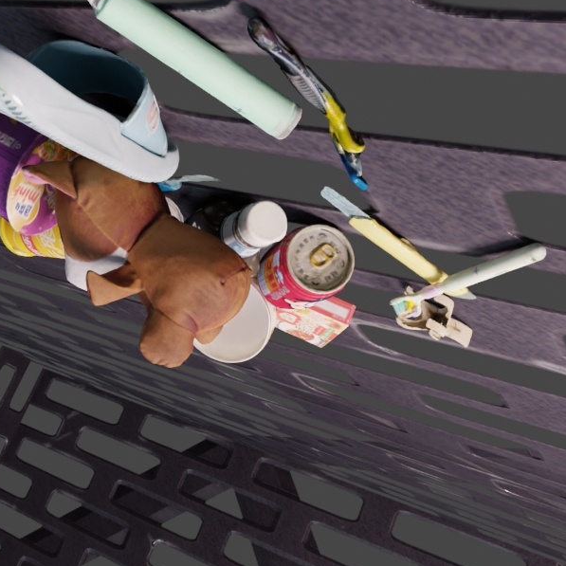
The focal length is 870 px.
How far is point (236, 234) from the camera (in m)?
0.76
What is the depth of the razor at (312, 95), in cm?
52.9
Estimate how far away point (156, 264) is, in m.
0.65
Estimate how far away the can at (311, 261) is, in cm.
76.9
